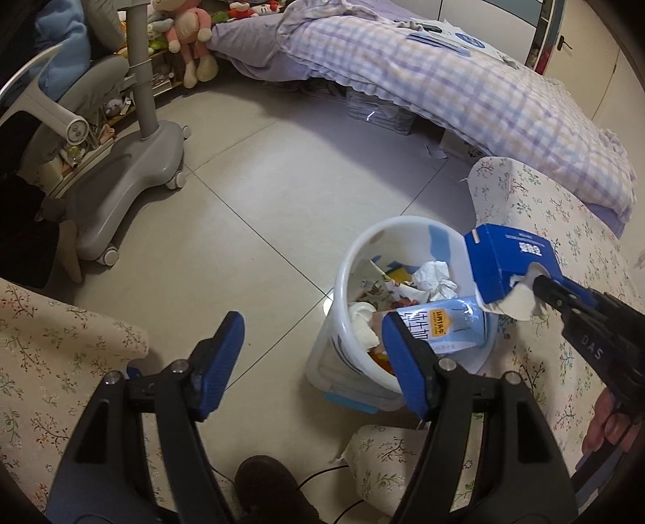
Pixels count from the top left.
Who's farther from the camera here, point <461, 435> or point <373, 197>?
Point <373, 197>
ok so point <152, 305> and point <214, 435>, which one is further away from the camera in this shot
Point <152, 305>
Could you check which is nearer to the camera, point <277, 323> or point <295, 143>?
Point <277, 323>
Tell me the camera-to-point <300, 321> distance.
19.9in
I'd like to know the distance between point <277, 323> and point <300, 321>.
1.9in
